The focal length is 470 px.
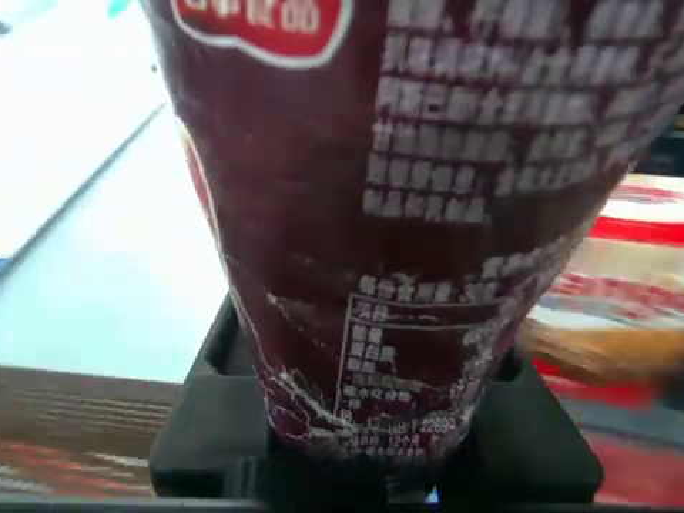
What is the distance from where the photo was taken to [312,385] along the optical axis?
0.200ft

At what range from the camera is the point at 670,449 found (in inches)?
11.27

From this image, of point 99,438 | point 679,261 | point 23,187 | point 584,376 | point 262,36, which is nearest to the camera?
point 262,36

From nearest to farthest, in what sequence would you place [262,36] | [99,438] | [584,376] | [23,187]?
[262,36]
[584,376]
[99,438]
[23,187]

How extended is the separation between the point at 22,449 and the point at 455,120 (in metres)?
0.529

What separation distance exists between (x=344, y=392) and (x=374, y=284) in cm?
1.9

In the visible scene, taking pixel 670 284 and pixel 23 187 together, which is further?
pixel 23 187

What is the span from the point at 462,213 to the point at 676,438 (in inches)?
12.96

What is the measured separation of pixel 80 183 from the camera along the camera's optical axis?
1753 millimetres

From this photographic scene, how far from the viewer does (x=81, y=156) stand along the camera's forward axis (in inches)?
68.82

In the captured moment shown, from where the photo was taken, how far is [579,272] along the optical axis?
9.23 inches

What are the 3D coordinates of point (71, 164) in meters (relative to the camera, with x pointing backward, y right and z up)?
(-1.711, -1.019, 0.348)

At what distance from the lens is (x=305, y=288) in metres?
0.051

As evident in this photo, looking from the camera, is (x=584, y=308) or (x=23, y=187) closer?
(x=584, y=308)

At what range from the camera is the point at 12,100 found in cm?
149.8

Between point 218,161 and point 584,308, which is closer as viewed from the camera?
point 218,161

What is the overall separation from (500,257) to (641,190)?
22.9 cm

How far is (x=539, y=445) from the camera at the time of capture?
7.2cm

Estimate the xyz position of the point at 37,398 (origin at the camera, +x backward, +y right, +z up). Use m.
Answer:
(-0.388, -0.265, -0.124)

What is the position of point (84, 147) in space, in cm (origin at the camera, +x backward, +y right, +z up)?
(-175.0, -99.1, 42.1)

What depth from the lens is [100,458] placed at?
1.351ft

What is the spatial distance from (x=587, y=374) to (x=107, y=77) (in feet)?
6.642
